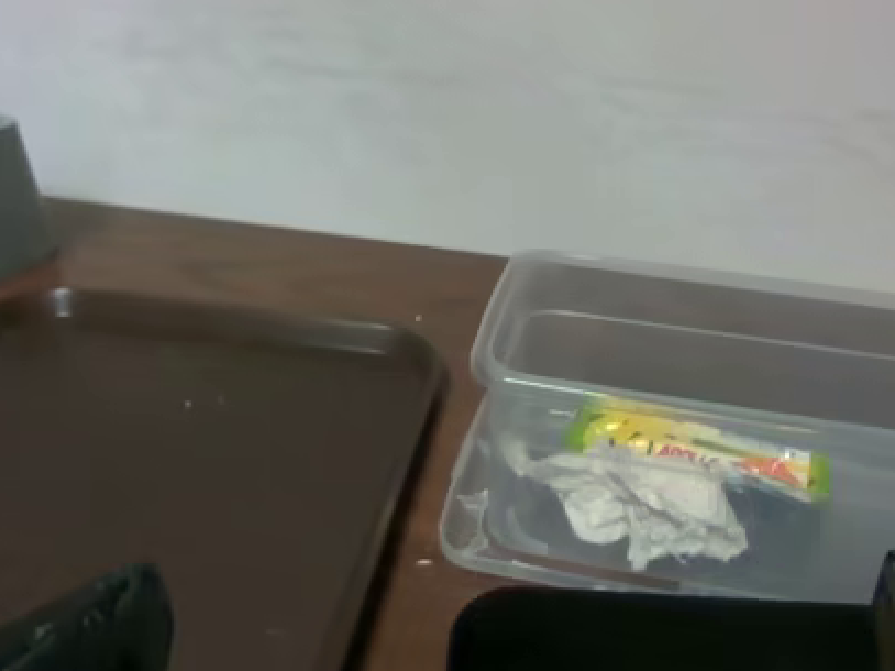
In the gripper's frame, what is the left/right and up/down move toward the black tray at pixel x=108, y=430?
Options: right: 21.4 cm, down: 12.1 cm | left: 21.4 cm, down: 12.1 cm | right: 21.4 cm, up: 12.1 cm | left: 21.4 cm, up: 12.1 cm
left: 21.4 cm, down: 12.1 cm
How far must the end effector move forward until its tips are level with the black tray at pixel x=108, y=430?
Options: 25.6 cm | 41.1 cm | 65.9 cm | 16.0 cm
25.6 cm
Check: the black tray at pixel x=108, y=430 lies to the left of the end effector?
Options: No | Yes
Yes
